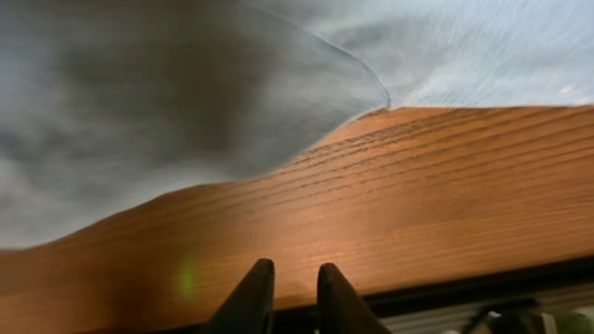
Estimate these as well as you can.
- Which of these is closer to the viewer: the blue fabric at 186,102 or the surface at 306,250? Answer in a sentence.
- The nearer to the camera, of the blue fabric at 186,102 and the surface at 306,250, is the blue fabric at 186,102.
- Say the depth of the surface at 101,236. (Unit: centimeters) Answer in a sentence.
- The surface at 101,236 lies at roughly 14.3 cm from the camera.
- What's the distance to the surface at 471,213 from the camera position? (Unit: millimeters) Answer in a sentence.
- In camera coordinates, the surface at 471,213 has a depth of 170 mm.
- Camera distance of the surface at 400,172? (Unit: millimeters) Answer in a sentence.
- Seen from the camera, the surface at 400,172 lies at a depth of 138 mm.
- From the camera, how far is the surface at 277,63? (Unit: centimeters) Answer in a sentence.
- Seen from the camera, the surface at 277,63 lies at a depth of 9.5 cm.
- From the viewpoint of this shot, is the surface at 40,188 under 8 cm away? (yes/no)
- No
